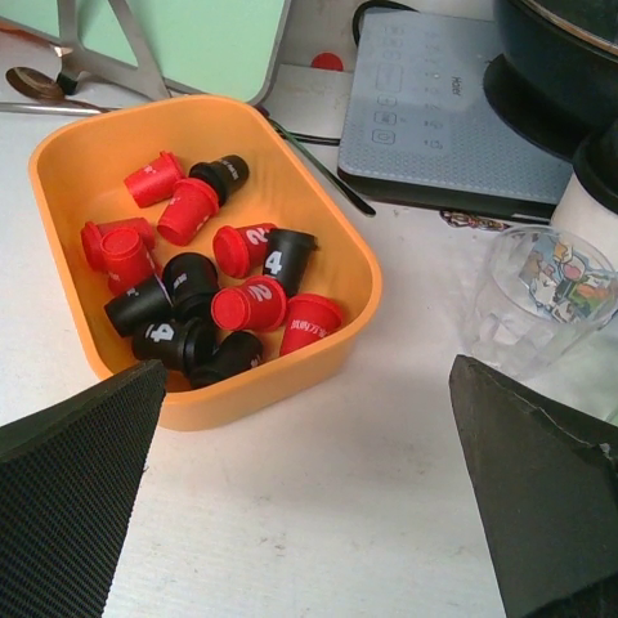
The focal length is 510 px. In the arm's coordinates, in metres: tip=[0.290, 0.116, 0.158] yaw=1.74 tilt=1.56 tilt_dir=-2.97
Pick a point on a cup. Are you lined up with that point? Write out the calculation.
Cup: pixel (549, 289)
Going straight down, the gripper lands at: (291, 523)
Gap right in the picture ~ 0.163 m
Gap up in the picture ~ 0.136 m
Picture right, in the arm's axes = (cos(yaw), sin(yaw)) = (cos(1.74), sin(1.74)) = (-0.168, 0.986)
Picture up, in the arm's axes = (-sin(yaw), cos(yaw)) = (-0.986, -0.168)
Move = gap right * picture right + gap up * picture up = 0.163 * (-0.168, 0.986) + 0.136 * (-0.986, -0.168) = (-0.161, 0.138) m
Target = tip + move = (0.290, 0.116) + (-0.161, 0.138) = (0.129, 0.254) m
Length of the move = sqrt((-0.161)**2 + 0.138**2) = 0.212 m
Lined up (within 0.02 m)? 0.212 >= 0.02, so no
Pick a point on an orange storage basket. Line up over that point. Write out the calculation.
Orange storage basket: pixel (81, 164)
Going straight down, the gripper lands at: (291, 523)
Gap right in the picture ~ -0.159 m
Gap up in the picture ~ 0.234 m
Picture right, in the arm's axes = (cos(yaw), sin(yaw)) = (cos(1.74), sin(1.74)) = (-0.168, 0.986)
Picture up, in the arm's axes = (-sin(yaw), cos(yaw)) = (-0.986, -0.168)
Move = gap right * picture right + gap up * picture up = -0.159 * (-0.168, 0.986) + 0.234 * (-0.986, -0.168) = (-0.204, -0.196) m
Target = tip + move = (0.290, 0.116) + (-0.204, -0.196) = (0.086, -0.080) m
Length of the move = sqrt((-0.204)**2 + (-0.196)**2) = 0.283 m
Already lined up (within 0.02 m)? 0.283 >= 0.02, so no
